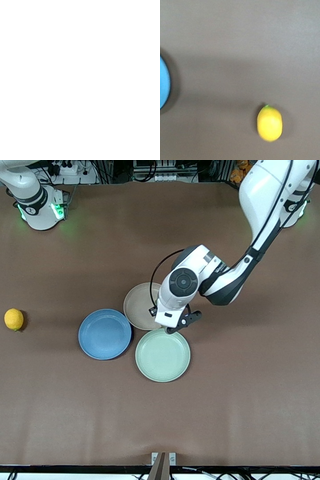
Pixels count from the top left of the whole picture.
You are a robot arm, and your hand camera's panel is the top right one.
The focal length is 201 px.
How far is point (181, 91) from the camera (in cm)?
51.3
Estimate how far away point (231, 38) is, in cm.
46.9
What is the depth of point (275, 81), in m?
0.487
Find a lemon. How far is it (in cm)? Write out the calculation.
Pixel: (269, 123)
Edge pixels: (269, 105), (269, 142)
Size in pixels = 142 - 105 = 37 px
Actual size ≈ 8.7 cm
Depth = focal length × actual size / size in pixels = 201 × 8.7 / 37 = 47.3 cm
